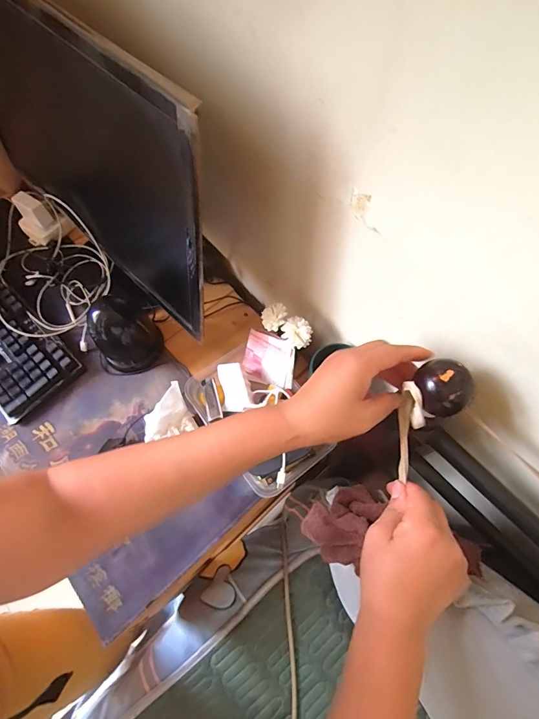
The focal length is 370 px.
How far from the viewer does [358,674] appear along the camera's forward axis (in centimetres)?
26.7

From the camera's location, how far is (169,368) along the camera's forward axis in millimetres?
596

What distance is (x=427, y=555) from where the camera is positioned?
0.294 meters

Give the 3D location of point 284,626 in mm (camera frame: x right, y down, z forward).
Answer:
(25, 435, 604)

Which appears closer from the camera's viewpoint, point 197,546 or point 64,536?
point 64,536

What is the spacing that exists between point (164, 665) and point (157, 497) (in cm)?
47.2

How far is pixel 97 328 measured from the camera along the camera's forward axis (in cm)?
53.7

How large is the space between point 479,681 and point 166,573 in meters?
0.355

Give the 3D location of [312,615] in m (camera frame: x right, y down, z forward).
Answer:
(0.070, 0.419, 0.606)

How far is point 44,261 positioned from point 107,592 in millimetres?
557

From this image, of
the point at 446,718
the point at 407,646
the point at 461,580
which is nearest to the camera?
the point at 407,646

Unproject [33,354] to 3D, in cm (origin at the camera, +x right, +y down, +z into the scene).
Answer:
(-36.6, -0.8, 57.4)

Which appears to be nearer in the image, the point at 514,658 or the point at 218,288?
the point at 514,658

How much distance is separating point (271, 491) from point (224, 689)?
358mm

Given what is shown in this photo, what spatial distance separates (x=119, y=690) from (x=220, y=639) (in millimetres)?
178

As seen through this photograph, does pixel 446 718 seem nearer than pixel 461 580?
No

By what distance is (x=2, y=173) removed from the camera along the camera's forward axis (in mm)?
689

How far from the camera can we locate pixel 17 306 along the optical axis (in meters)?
0.607

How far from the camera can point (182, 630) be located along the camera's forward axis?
24.14 inches

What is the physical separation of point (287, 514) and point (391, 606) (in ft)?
1.344

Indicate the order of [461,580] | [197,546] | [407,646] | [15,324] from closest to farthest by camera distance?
[407,646] < [461,580] < [197,546] < [15,324]

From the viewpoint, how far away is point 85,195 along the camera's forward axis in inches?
36.07

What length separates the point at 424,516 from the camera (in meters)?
0.309
